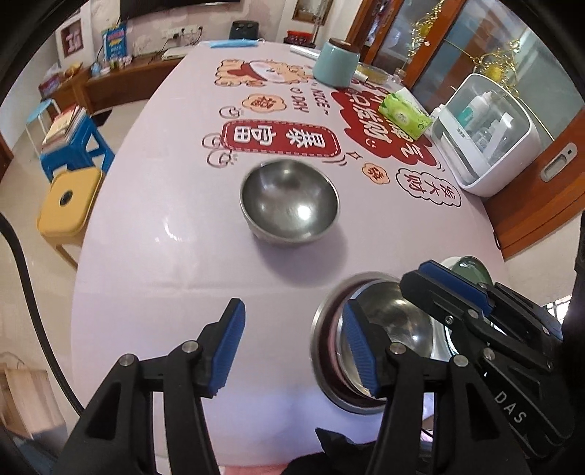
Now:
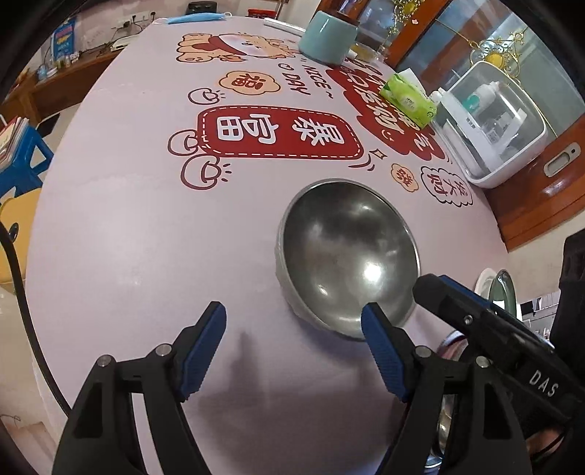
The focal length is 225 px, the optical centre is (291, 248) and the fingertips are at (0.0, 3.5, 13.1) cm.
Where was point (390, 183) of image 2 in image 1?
[355, 175]
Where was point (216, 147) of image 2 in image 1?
[231, 145]
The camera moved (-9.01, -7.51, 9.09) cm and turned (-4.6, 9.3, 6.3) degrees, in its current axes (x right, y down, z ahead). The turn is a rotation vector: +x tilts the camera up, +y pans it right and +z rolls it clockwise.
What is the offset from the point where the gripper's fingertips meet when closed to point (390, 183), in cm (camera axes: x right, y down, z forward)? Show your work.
In image 1: (355, 175)
Lens distortion: large, but it has little effect on this depth
Without the rotation = (355, 175) rotated by (4.6, -9.3, -6.3) degrees = (309, 152)
Shift in x = 309 - 390 = -81 px
Pixels from centre = 309 - 291 = 18 px
Depth = (focal length * move right - pixels from centre * move ahead) / shift = (225 * (-9.01) - 18 * 9.09) / (-81) = (-2027.25 - 163.62) / (-81) = -2190.87 / (-81) = 27.0 cm
Right of the camera ≈ 13.2 cm
Down from the camera ≈ -8.5 cm
Offset = (right, down, depth) - fingertips = (13.2, -8.5, 27.0) - (0.0, 3.5, 13.1) = (13.2, -12.0, 13.9) cm
Is that point where the fingertips would close? no
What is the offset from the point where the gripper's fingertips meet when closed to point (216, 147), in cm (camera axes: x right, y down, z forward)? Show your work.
In image 1: (231, 145)
Lens distortion: too large to triangulate
Depth ≈ 19.8 cm
Right of the camera ≈ -7.3 cm
Down from the camera ≈ -9.9 cm
Offset = (right, down, depth) - fingertips = (-7.3, -9.9, 19.8) - (0.0, 3.5, 13.1) = (-7.3, -13.4, 6.7) cm
Is that point where the fingertips would close? no
